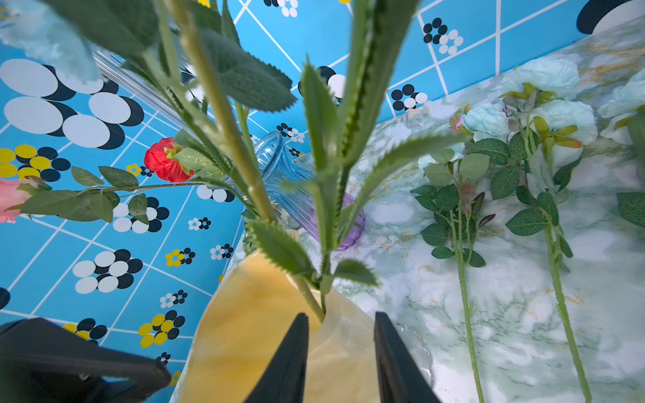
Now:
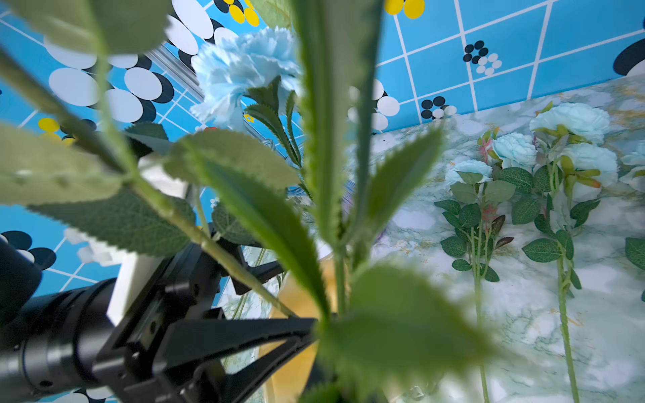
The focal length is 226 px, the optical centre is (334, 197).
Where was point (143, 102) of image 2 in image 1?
[110, 126]
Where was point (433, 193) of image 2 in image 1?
[410, 182]
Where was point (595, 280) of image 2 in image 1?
[591, 249]
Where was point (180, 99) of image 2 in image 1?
[151, 121]
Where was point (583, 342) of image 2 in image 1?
[587, 322]
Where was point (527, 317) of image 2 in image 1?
[521, 302]
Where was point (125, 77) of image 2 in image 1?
[89, 103]
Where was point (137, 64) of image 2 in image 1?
[103, 89]
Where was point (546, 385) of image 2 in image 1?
[551, 382]
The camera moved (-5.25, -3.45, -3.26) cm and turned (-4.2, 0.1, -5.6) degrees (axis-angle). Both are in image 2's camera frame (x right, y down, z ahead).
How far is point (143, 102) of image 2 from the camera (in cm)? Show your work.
Match in image 1: (110, 126)
Lens distortion: small
Without the rotation = (110, 126) rotated by (4.2, -0.1, 5.6) degrees = (112, 85)
Shift in x = 112 - 143 = -31 px
Pixels from centre = 112 - 334 = -222 px
Depth = (focal length × move right - pixels from centre × move ahead) / shift = (226 × (-5.25) - (-222) × (-3.26)) / (-31) = (-1186.5 - 723.72) / (-31) = -1910.22 / (-31) = 61.6 cm
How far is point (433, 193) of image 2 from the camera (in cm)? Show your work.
Match in image 1: (410, 182)
Lens distortion: small
Without the rotation = (410, 182) rotated by (4.2, -0.1, 5.6) degrees = (412, 173)
Shift in x = 412 - 433 = -21 px
Pixels from centre = 412 - 334 = 78 px
Depth = (focal length × move right - pixels from centre × move ahead) / shift = (226 × (-5.25) - 78 × (-3.26)) / (-21) = (-1186.5 - (-254.28)) / (-21) = -932.22 / (-21) = 44.4 cm
